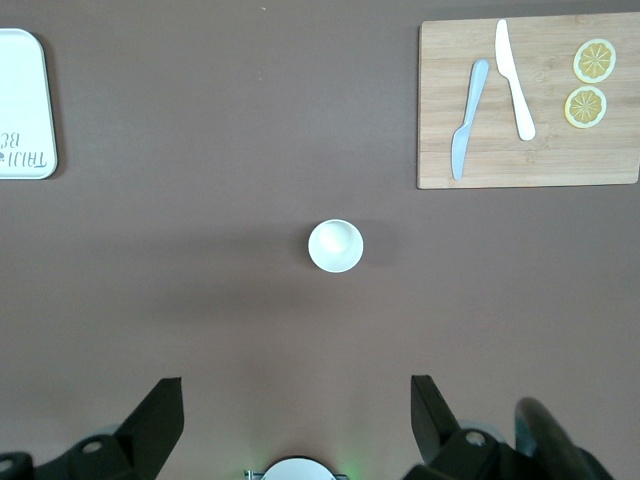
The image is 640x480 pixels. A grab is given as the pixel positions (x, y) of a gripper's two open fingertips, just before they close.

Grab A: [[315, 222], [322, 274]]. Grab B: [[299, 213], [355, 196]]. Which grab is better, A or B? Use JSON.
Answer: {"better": "A", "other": "misses"}

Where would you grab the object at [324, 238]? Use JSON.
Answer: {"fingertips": [[306, 243], [365, 243]]}

